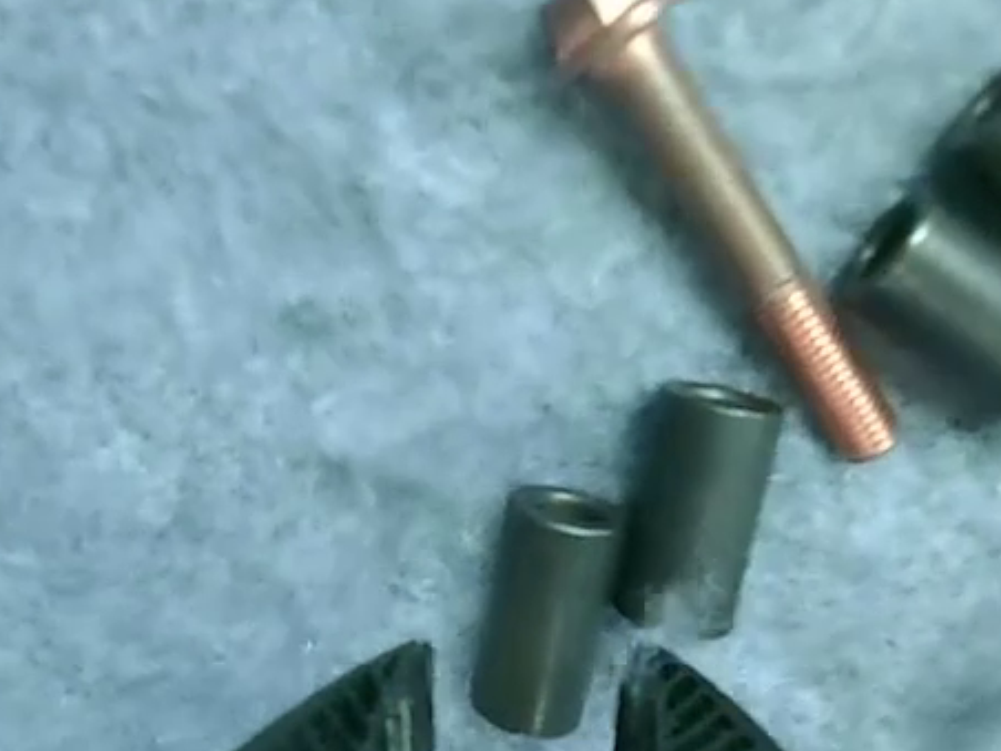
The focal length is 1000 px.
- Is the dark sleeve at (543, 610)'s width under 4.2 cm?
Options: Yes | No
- Yes
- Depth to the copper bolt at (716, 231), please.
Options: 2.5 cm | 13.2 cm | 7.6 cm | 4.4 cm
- 13.2 cm
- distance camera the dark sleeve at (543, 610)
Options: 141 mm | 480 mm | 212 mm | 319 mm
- 141 mm
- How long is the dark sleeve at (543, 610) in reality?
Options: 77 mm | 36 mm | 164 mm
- 36 mm
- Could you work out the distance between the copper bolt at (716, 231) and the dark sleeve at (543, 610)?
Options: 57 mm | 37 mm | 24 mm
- 57 mm
